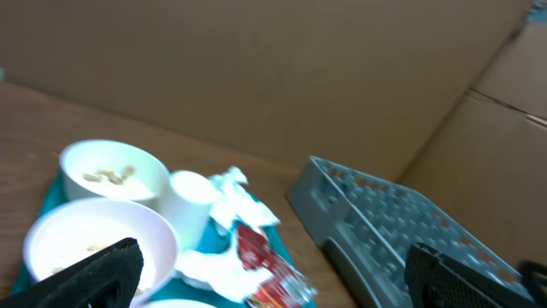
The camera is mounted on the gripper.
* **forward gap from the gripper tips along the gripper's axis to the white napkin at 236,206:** 11.3 inches.
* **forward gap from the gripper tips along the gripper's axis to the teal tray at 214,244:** 8.3 inches.
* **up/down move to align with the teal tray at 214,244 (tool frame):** Down: 7.9 inches.
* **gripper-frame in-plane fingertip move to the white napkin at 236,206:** Left: 2.4 inches and down: 7.6 inches.
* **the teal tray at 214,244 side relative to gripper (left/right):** Left.
